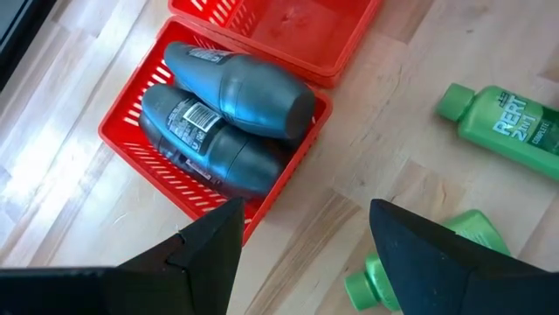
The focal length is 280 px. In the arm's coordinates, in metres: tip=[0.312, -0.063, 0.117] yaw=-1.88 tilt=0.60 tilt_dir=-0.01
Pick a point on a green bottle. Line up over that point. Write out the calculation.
Green bottle: pixel (506, 131)
Where the gripper would land: (326, 216)
Offset right in the picture: about 0.123 m
Offset up in the picture: about 0.054 m
Picture right, in the arm's axes = (cos(yaw), sin(yaw)) = (cos(-1.88), sin(-1.88)) = (-0.304, -0.953)
Picture up, in the arm's axes = (-sin(yaw), cos(yaw)) = (0.953, -0.304)
Move = offset right * picture right + offset up * picture up = 0.123 * (-0.304, -0.953) + 0.054 * (0.953, -0.304) = (0.014, -0.134) m
Target = tip + move = (0.312, -0.063) + (0.014, -0.134) = (0.326, -0.197) m
Length of the move = sqrt(0.014^2 + (-0.134)^2) = 0.135 m
Lined up to begin with (within 0.02 m)? 0.135 >= 0.02, so no
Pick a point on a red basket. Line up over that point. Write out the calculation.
Red basket: pixel (131, 143)
Where the gripper would land: (326, 216)
Offset right in the picture: about -0.165 m
Offset up in the picture: about 0.064 m
Picture right, in the arm's axes = (cos(yaw), sin(yaw)) = (cos(-1.88), sin(-1.88)) = (-0.304, -0.953)
Picture up, in the arm's axes = (-sin(yaw), cos(yaw)) = (0.953, -0.304)
Move = offset right * picture right + offset up * picture up = -0.165 * (-0.304, -0.953) + 0.064 * (0.953, -0.304) = (0.111, 0.138) m
Target = tip + move = (0.312, -0.063) + (0.111, 0.138) = (0.423, 0.075) m
Length of the move = sqrt(0.111^2 + 0.138^2) = 0.177 m
Lined up to begin with (within 0.02 m)? 0.177 >= 0.02, so no
